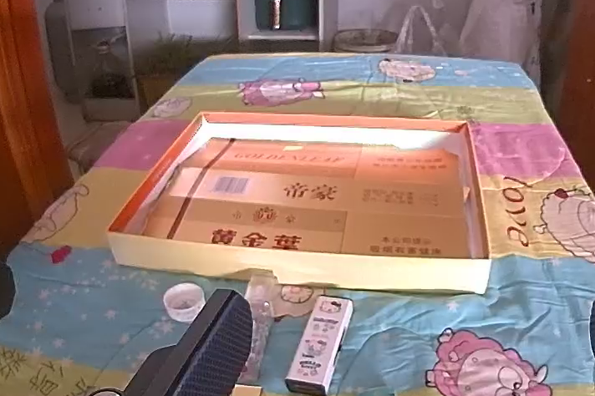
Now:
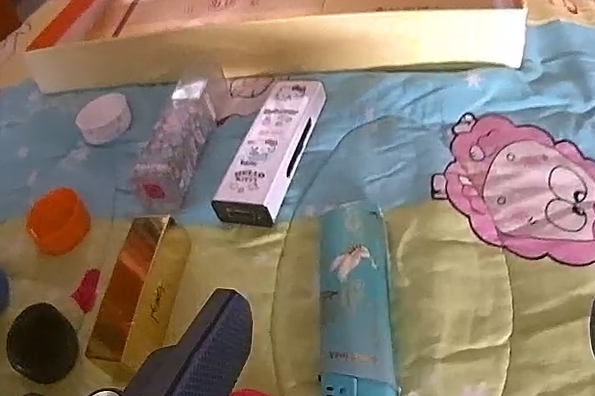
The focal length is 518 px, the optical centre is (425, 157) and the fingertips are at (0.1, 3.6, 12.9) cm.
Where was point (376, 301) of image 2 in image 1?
out of view
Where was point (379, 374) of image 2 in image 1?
out of view
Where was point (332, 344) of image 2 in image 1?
out of view
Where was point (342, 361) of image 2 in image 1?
out of view
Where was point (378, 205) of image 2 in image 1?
[393, 389]
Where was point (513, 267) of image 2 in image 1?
out of view
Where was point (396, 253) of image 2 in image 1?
out of view
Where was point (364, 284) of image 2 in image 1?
out of view
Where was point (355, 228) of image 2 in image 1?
out of view
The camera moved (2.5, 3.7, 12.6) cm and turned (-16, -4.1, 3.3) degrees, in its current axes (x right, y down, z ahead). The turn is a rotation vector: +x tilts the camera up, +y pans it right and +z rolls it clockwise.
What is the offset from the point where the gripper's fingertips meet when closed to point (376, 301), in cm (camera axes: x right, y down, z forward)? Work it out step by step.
Match in image 1: out of view, so can't triangulate
Depth by eye ≈ 15.6 cm
Right of the camera ≈ -1.5 cm
Down from the camera ≈ 4.5 cm
From the fingertips = (right, down, depth) − fingertips = (-1.5, 4.5, 15.6) − (0.1, 3.6, 12.9) = (-1.6, 0.9, 2.7) cm
Between the fingers? no
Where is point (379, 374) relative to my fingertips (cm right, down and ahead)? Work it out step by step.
Match in image 1: out of view, so can't triangulate
Depth by eye ≈ 13.8 cm
Right of the camera ≈ -1.3 cm
Down from the camera ≈ 6.2 cm
From the fingertips = (right, down, depth) − fingertips = (-1.3, 6.2, 13.8) − (0.1, 3.6, 12.9) = (-1.4, 2.6, 0.9) cm
Between the fingers? no
